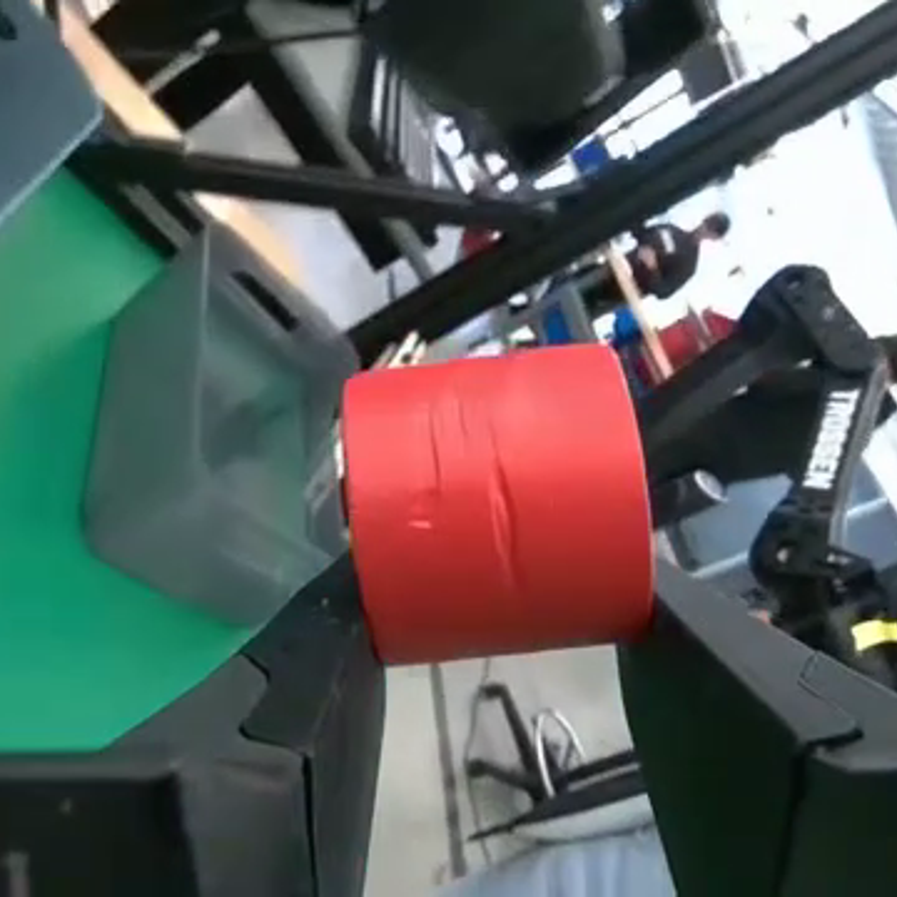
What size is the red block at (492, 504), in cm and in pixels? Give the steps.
Real size ≈ 3.1 cm
Opposite edges: (350, 521), (647, 487)
Size in pixels = √((647 − 350)² + (521 − 487)²) = 299 px
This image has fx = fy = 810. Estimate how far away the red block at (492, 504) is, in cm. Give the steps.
Distance from the camera = focal length × real size ÷ size in pixels = 810 × 3.1 ÷ 299 = 8.4 cm
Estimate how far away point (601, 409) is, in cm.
8.5
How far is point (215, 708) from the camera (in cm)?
6.4
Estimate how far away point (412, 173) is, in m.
0.838
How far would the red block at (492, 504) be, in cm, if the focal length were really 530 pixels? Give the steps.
Distance from the camera = focal length × real size ÷ size in pixels = 530 × 3.1 ÷ 299 = 5.5 cm
